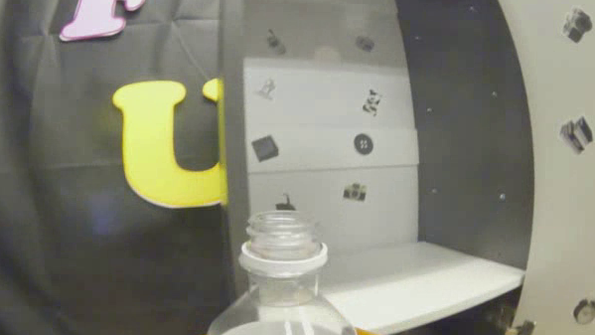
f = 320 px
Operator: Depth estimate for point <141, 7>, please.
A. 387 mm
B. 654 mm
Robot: B
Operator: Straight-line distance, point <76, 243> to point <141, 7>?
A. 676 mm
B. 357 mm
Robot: A
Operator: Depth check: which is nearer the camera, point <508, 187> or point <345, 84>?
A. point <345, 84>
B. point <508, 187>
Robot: B
